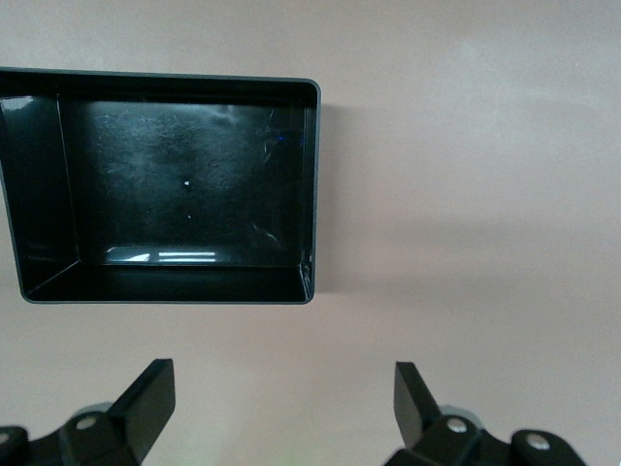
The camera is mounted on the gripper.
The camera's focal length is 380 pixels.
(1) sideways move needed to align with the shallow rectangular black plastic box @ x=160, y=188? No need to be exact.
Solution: 19 centimeters to the left
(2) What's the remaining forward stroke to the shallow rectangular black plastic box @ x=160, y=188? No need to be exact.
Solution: 34 centimeters
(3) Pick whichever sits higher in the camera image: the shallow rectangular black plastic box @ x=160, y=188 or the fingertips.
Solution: the shallow rectangular black plastic box @ x=160, y=188
